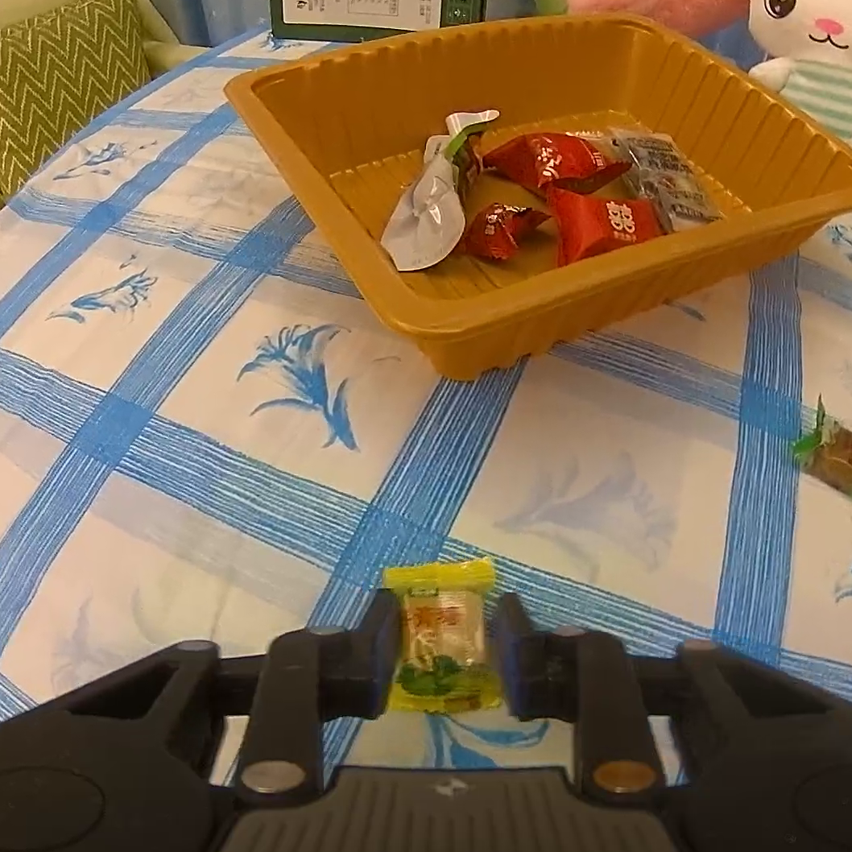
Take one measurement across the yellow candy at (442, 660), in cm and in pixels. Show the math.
True size ≈ 4.1 cm
Edges: (437, 562), (445, 714)
Size in the image = √((445 - 437)² + (714 - 562)²) = 152 px
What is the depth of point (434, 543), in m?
0.187
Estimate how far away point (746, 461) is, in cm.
20.7
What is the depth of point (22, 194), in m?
0.291
